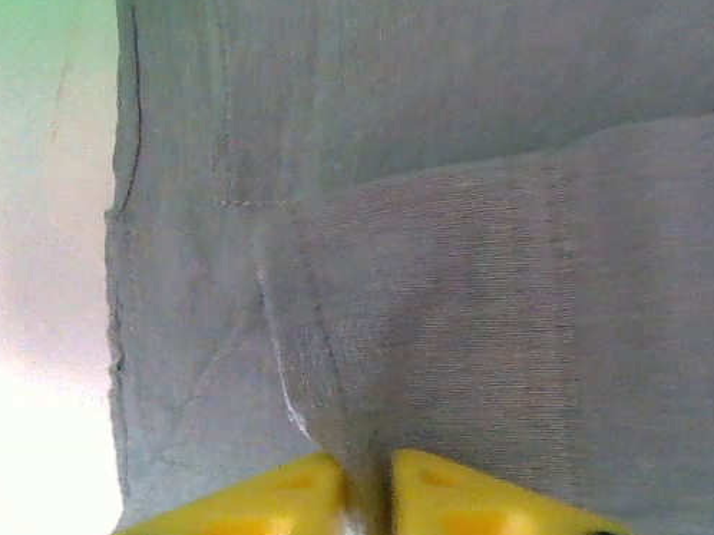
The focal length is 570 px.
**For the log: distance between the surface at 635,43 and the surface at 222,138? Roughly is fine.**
4 in.

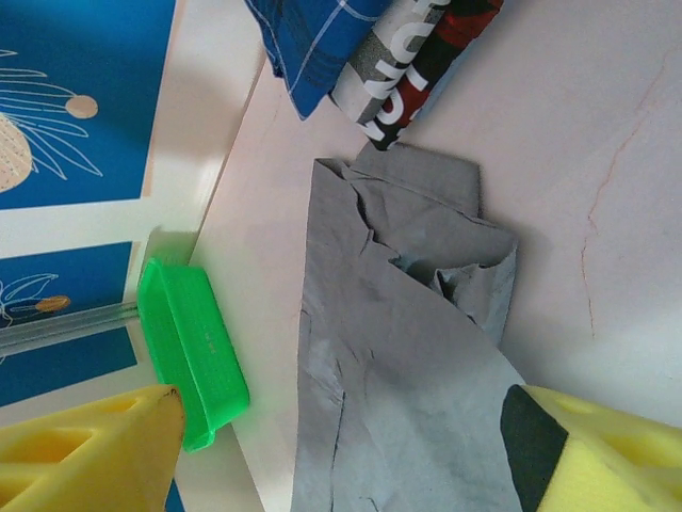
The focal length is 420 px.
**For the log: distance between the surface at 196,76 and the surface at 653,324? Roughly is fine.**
22 in.

